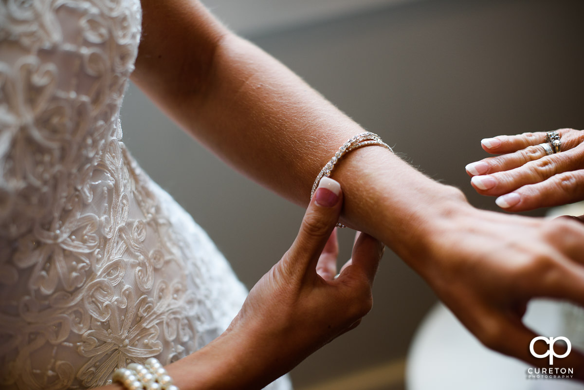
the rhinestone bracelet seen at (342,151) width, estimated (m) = 0.053
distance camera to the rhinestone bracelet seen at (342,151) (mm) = 334
